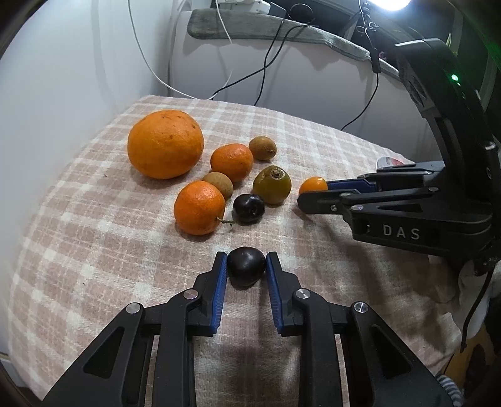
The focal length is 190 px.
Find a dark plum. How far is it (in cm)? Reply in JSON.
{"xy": [246, 270], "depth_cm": 11.2}
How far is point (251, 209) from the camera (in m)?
0.146
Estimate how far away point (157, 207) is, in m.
0.146
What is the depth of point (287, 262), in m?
0.134
